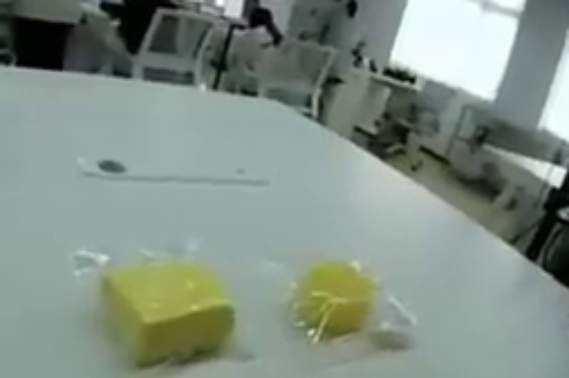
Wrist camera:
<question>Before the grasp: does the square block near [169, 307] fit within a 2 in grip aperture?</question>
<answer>No</answer>
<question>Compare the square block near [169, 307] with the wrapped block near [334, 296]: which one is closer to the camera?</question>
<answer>The square block</answer>
